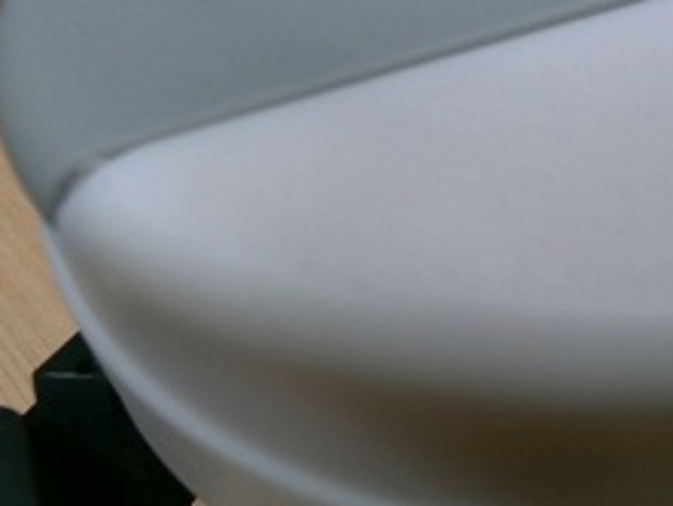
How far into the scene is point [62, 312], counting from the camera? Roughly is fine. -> About 18 cm.
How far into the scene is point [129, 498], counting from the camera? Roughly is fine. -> About 8 cm.
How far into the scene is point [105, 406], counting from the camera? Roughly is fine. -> About 8 cm.
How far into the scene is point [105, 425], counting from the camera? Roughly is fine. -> About 8 cm.
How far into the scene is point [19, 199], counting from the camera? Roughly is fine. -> About 21 cm.
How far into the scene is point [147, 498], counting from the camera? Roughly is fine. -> About 8 cm.
